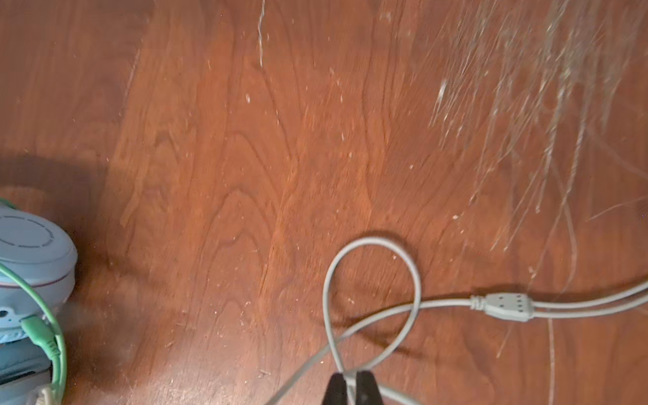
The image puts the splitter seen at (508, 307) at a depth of 19.7 cm.
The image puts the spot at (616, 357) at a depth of 18.4 cm.
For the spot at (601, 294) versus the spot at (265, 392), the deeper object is the spot at (265, 392).
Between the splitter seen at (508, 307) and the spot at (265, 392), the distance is 16.9 cm.
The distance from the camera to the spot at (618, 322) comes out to 18.5 cm.
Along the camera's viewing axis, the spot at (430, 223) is 21.7 cm out.
